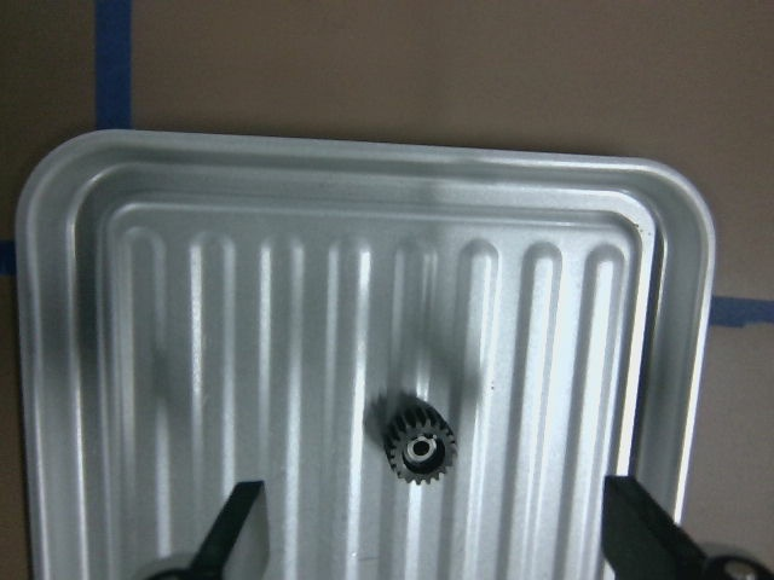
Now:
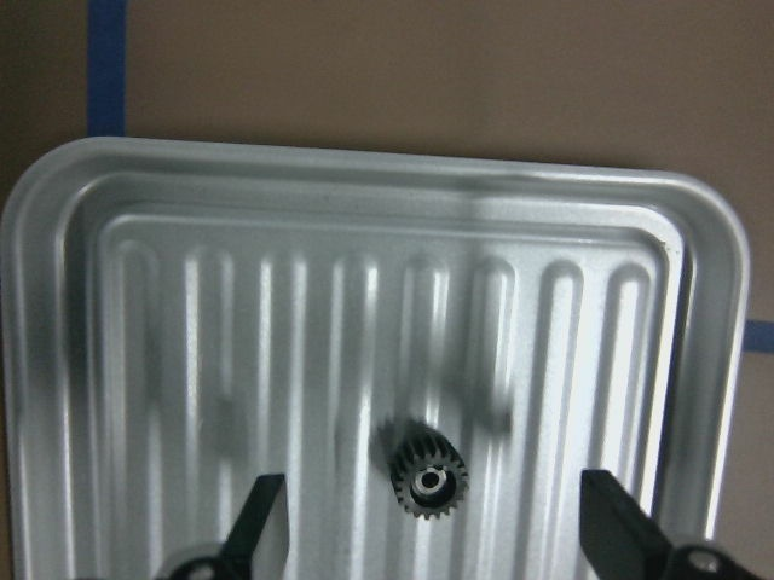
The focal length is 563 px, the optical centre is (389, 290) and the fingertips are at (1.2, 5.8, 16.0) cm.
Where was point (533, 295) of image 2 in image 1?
[516, 275]
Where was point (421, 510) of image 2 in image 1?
[413, 476]
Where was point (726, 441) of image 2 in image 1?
[695, 410]
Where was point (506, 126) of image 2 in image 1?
[489, 117]
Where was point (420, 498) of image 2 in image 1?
[412, 465]
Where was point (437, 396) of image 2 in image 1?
[427, 370]
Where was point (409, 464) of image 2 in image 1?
[401, 433]
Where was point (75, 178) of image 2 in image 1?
[85, 169]
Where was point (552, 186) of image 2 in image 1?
[532, 173]
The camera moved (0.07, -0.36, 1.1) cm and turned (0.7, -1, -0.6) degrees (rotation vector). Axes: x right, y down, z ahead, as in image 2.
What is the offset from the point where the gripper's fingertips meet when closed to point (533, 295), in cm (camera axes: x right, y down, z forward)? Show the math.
Same point in image 1: (516, 275)
Lens distortion: small
Without the rotation = (516, 275) rotated by (-0.7, 1, 0.6) degrees = (526, 283)
Parallax in y = 283 - 295 = -12 px
Pixels from centre = 283 - 290 = -7 px
Depth = (focal length * move down - pixels from centre * move ahead) / parallax = (563 * (-0.36) - (-7) * 1.1) / (-12) = (-202.68 - (-7.7)) / (-12) = -194.98 / (-12) = 16.2 cm
Right of the camera = (x - centre x) * depth / focal length = (533 - 389) * 16.2 / 563 = 4.1 cm
Down from the camera = (y - centre y) * depth / focal length = (295 - 290) * 16.2 / 563 = 0.1 cm
From the fingertips = (right, down, depth) - fingertips = (4.1, 0.1, 16.2) - (1.2, 5.8, 16.0) = (2.9, -5.7, 0.2) cm
Would closing now pinch that exact spot? no
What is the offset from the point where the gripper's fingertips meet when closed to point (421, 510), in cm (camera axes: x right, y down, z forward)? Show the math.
Same point in image 1: (413, 476)
Lens distortion: small
Without the rotation = (413, 476) rotated by (-0.7, 1, 0.6) degrees = (421, 484)
Parallax in y = 484 - 510 = -26 px
Pixels from centre = 484 - 290 = 194 px
Depth = (focal length * move down - pixels from centre * move ahead) / parallax = (563 * (-0.36) - 194 * 1.1) / (-26) = (-202.68 - 213.4) / (-26) = -416.08 / (-26) = 16.0 cm
Right of the camera = (x - centre x) * depth / focal length = (421 - 389) * 16.0 / 563 = 0.9 cm
Down from the camera = (y - centre y) * depth / focal length = (510 - 290) * 16.0 / 563 = 6.3 cm
From the fingertips = (right, down, depth) - fingertips = (0.9, 6.3, 16.0) - (1.2, 5.8, 16.0) = (-0.3, 0.5, 0.0) cm
Would closing now pinch that exact spot? yes
